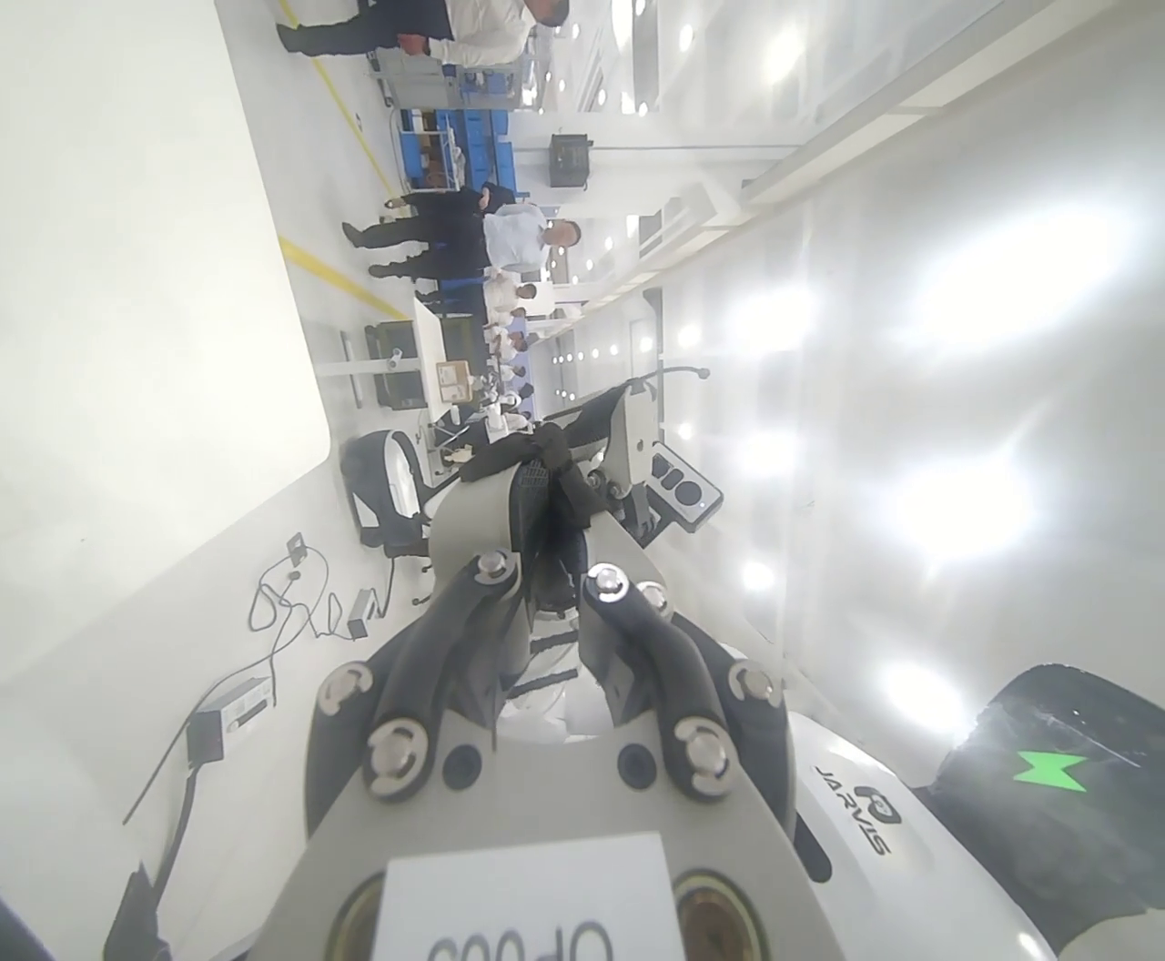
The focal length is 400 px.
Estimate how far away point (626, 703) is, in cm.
8.3
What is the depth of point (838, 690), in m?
4.374
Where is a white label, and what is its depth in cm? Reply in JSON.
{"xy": [596, 899], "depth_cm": 4.8}
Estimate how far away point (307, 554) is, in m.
1.818
